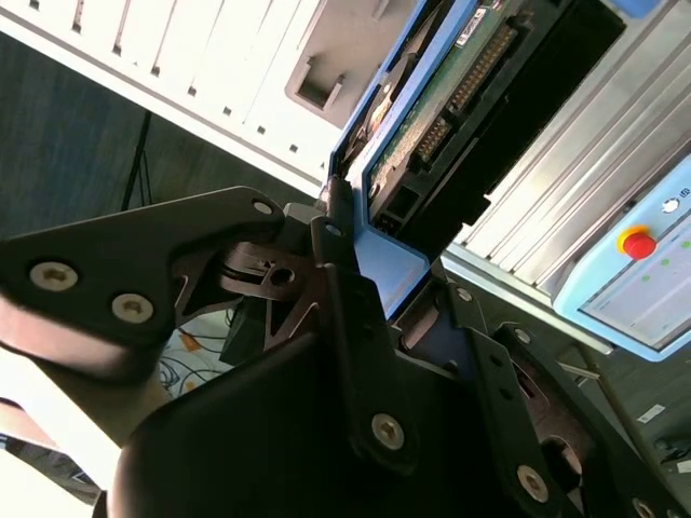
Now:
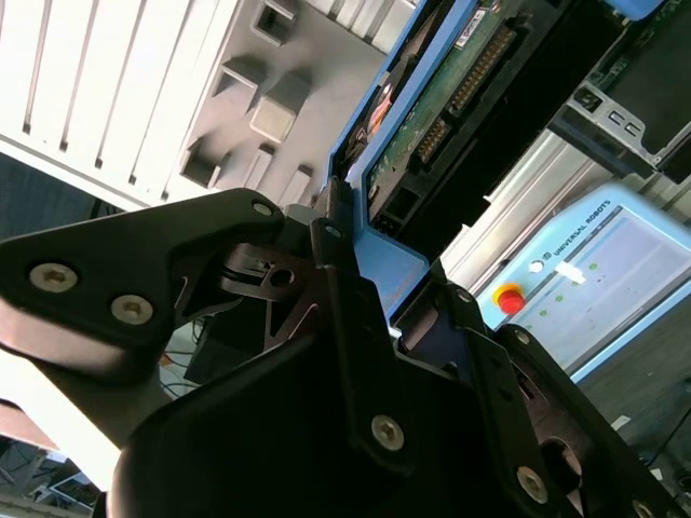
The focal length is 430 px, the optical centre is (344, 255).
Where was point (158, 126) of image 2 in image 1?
[264, 46]
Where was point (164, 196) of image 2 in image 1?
[261, 130]
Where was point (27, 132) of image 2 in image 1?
[117, 53]
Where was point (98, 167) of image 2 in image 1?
[191, 96]
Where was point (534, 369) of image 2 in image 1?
on the gripper
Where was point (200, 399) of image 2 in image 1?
on the gripper
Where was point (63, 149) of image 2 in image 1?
[154, 74]
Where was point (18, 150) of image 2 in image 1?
[106, 75]
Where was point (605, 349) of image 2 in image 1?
out of view
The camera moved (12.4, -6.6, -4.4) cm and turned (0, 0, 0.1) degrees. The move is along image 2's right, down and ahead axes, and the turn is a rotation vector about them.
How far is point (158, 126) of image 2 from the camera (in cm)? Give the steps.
In image 1: (264, 46)
Lens distortion: small
Corrected for the turn = (264, 46) rotated by (0, 0, -0.1) degrees = (264, 46)
Parallax in x = 264 - 158 = 106 px
Pixels from centre = 264 - 344 = -80 px
Depth = (focal length * move right - pixels from centre * move ahead) / parallax = (430 * 12.4 - (-80) * (-4.4)) / 106 = (5332 - 352) / 106 = 4980 / 106 = 47.0 cm
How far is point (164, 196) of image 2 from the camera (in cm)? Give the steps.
In image 1: (261, 130)
Lens distortion: small
Corrected for the turn = (261, 130) rotated by (0, 0, -0.1) degrees = (261, 130)
Parallax in x = 261 - 164 = 97 px
Pixels from centre = 261 - 344 = -83 px
Depth = (focal length * move right - pixels from centre * move ahead) / parallax = (430 * 12.4 - (-83) * (-4.4)) / 97 = (5332 - 365.2) / 97 = 4966.8 / 97 = 51.2 cm
